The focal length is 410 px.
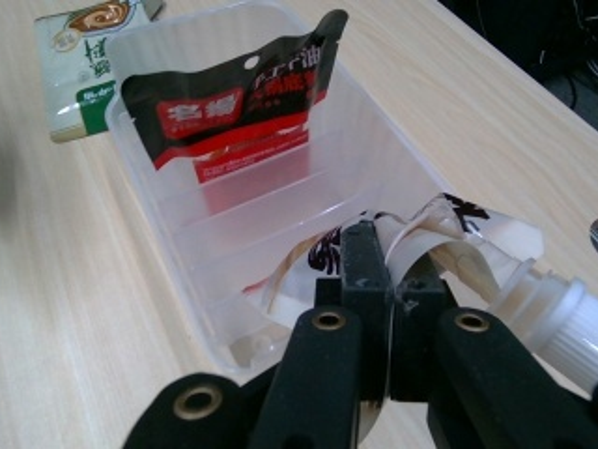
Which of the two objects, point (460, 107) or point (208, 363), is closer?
point (208, 363)

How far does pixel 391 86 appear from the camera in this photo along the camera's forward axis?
38.9 centimetres

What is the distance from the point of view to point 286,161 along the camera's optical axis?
0.267m

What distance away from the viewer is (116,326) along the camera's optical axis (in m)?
0.267

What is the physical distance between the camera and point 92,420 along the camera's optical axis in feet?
0.783

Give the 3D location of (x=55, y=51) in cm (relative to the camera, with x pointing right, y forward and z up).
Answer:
(-22.8, 40.1, 16.2)

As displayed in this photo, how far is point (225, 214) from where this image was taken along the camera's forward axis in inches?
9.31

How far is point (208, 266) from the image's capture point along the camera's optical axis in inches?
9.56

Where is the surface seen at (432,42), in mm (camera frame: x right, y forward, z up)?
(145, 428, 198)

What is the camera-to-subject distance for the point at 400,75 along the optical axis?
0.398 m

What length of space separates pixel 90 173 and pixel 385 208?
0.232 m

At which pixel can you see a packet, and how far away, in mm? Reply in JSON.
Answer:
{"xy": [90, 57], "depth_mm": 395}

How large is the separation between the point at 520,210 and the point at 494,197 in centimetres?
2.3

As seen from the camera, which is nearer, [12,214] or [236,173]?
[236,173]

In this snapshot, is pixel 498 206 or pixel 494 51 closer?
pixel 498 206

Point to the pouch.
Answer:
(449, 229)

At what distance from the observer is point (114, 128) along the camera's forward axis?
0.287 meters

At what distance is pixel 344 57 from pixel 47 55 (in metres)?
0.283

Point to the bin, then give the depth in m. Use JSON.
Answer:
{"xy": [154, 216], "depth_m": 0.250}

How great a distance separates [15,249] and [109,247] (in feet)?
0.204
